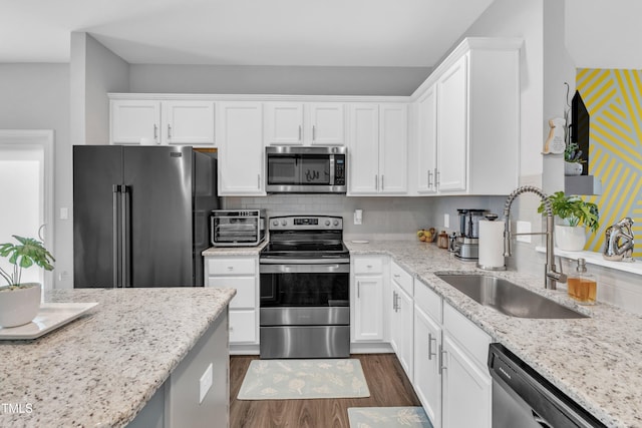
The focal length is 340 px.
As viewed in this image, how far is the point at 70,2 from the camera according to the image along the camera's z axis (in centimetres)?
248

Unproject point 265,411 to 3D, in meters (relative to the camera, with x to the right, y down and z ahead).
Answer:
(-0.36, 1.27, 2.19)

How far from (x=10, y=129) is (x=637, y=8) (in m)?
5.35

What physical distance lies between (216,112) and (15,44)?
6.48ft

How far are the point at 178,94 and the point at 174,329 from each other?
2666mm

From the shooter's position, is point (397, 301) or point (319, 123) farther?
point (319, 123)

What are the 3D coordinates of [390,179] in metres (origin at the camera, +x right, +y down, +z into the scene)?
(0.67, -0.33, 3.25)

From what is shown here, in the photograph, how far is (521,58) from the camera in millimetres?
2055

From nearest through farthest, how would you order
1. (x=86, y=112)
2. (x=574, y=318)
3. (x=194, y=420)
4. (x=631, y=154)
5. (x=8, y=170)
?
(x=194, y=420)
(x=574, y=318)
(x=631, y=154)
(x=86, y=112)
(x=8, y=170)

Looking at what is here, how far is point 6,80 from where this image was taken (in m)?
3.57

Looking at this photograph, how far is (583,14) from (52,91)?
467 cm

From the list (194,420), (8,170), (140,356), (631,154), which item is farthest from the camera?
(8,170)

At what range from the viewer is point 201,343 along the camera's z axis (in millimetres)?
1225

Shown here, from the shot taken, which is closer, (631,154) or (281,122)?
(631,154)

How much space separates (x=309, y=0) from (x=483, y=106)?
142 centimetres

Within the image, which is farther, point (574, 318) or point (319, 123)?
point (319, 123)

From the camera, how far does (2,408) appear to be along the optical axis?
2.10 ft

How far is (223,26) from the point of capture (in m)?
2.78

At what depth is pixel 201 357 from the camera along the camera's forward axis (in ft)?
3.96

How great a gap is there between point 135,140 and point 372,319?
271 centimetres

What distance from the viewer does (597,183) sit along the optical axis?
202 centimetres

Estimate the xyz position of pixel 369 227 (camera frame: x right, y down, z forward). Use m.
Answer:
(0.52, 0.14, 3.61)

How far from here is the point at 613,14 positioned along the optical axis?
2.00 metres
